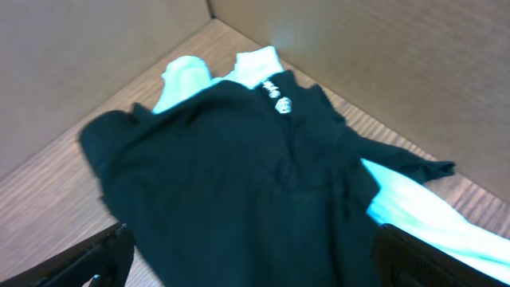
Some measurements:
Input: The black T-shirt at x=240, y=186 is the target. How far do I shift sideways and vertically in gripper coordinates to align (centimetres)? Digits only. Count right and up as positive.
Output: (-1.3, -7.9)
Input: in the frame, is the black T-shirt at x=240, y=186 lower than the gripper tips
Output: no
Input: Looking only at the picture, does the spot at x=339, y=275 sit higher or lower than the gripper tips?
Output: lower
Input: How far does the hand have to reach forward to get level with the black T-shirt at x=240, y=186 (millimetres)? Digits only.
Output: 148
